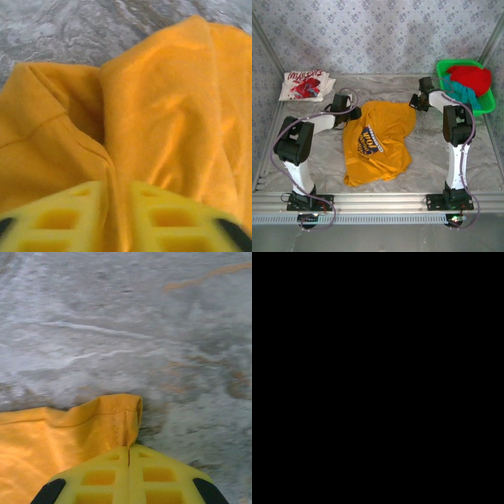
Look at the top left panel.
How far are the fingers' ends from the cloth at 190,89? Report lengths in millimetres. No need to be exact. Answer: around 69 mm
